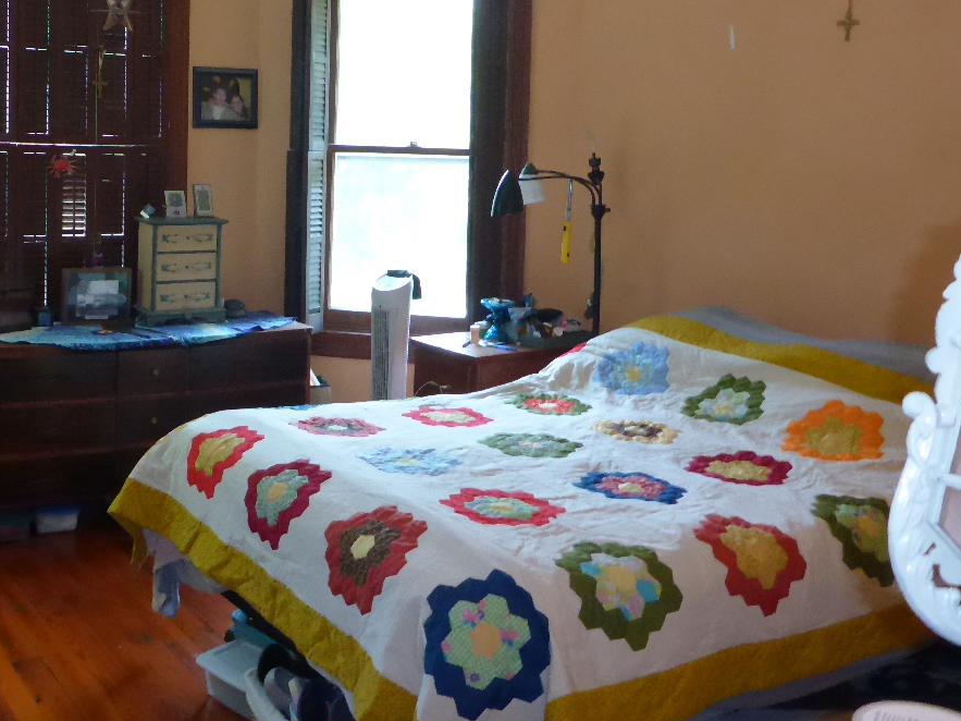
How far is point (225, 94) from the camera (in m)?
5.252
